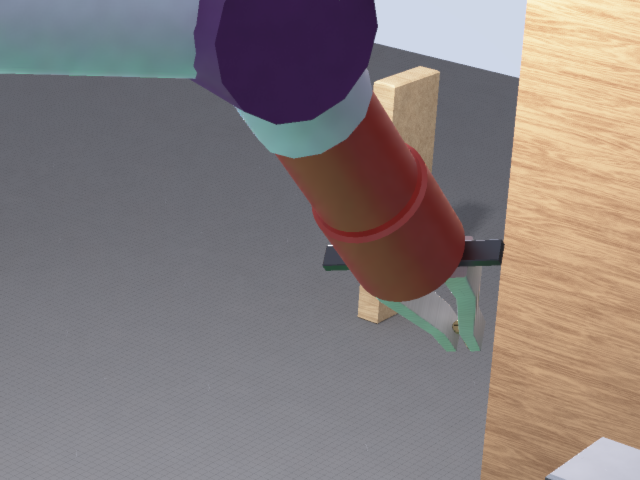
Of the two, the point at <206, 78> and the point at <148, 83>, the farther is the point at <148, 83>.
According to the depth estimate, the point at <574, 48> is 2.57 m from the camera.
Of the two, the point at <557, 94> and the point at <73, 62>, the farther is the point at <557, 94>.
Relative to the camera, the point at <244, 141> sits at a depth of 5.07 m.
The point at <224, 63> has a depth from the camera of 0.78 m.
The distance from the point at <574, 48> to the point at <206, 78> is 1.83 m.
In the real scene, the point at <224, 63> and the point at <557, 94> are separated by 1.87 m, point to point.
